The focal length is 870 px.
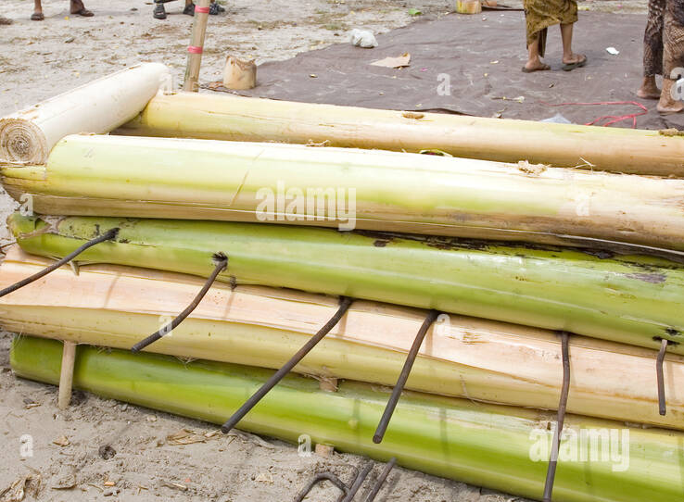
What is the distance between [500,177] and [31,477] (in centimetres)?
197

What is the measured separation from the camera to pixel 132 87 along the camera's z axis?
161 inches

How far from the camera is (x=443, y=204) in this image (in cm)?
298

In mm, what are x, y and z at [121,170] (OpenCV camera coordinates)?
(-850, -309, 3328)

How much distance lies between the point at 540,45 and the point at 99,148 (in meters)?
5.42

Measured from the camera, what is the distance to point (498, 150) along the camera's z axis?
12.1 feet

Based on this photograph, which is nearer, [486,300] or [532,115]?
[486,300]

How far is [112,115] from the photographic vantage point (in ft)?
12.8

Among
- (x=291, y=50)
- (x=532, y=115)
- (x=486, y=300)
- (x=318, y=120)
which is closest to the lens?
(x=486, y=300)

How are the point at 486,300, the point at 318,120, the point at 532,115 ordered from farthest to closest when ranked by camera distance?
the point at 532,115
the point at 318,120
the point at 486,300

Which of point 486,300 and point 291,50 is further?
point 291,50

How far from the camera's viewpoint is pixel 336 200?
3.09 meters

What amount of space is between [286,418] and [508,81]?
198 inches

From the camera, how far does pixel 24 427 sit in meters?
3.40

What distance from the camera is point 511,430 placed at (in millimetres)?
2977

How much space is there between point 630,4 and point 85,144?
9080 millimetres

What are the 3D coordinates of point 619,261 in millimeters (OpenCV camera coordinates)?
(913, 35, 2912)

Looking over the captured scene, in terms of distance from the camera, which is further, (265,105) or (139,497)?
(265,105)

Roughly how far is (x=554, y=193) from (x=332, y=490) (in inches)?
50.0

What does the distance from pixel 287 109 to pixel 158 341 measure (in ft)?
4.27

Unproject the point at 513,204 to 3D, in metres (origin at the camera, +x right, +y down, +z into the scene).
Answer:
(0.57, -0.16, 2.93)

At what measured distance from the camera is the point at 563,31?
7700mm

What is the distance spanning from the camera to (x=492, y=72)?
7.87 metres
